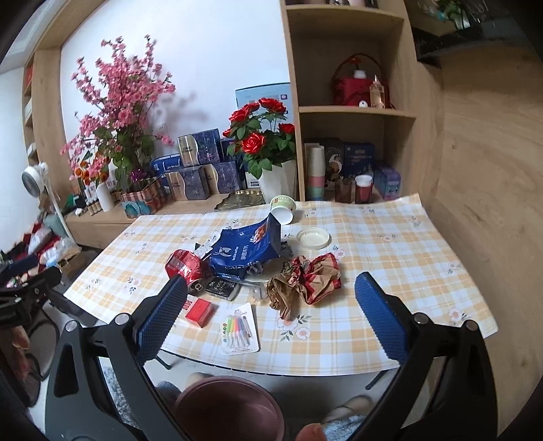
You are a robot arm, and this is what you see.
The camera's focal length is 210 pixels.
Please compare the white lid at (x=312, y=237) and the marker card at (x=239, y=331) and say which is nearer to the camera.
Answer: the marker card
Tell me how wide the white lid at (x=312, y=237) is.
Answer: about 9.5 centimetres
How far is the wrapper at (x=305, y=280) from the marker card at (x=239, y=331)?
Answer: about 16.5 centimetres
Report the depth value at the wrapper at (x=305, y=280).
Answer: about 40.0 centimetres
